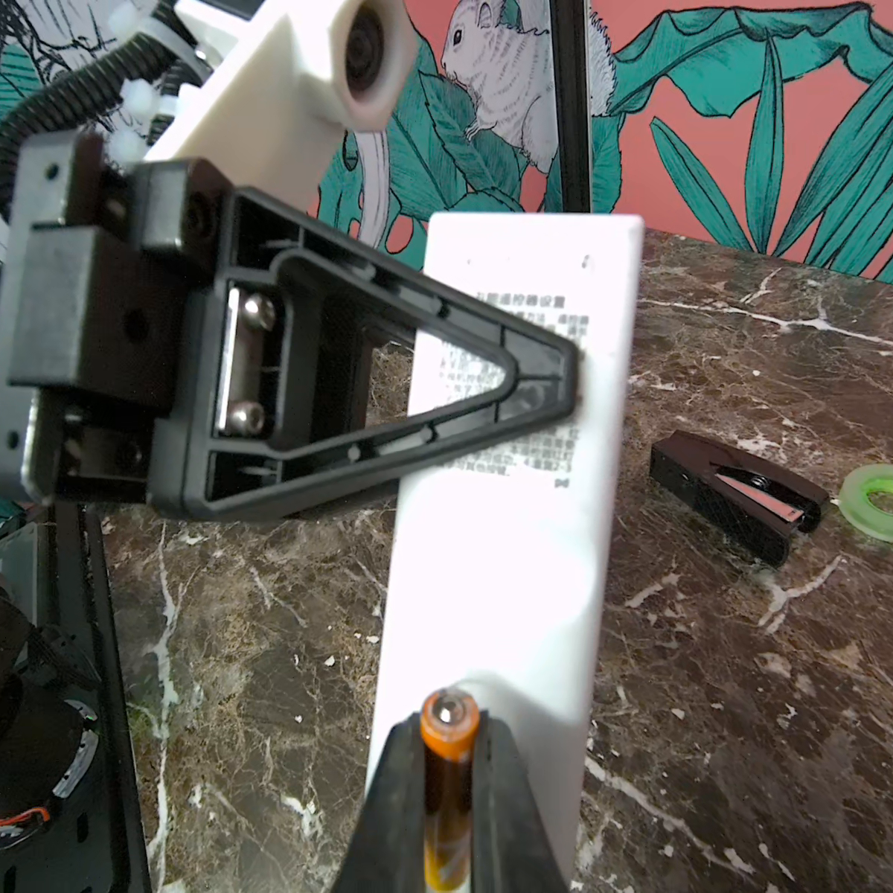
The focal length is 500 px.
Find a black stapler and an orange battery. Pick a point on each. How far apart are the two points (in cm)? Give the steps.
Black stapler: pixel (758, 500), depth ≈ 31.8 cm
Orange battery: pixel (451, 711), depth ≈ 8.6 cm
Gap across the image ≈ 20.0 cm
Depth gap = 31.8 - 8.6 = 23.2 cm
Straight-line distance = sqrt(gap across the image^2 + depth gap^2) = sqrt(20.0^2 + 23.2^2) = 30.6 cm
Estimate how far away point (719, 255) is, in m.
0.560
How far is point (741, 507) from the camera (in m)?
0.309
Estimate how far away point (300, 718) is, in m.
0.313
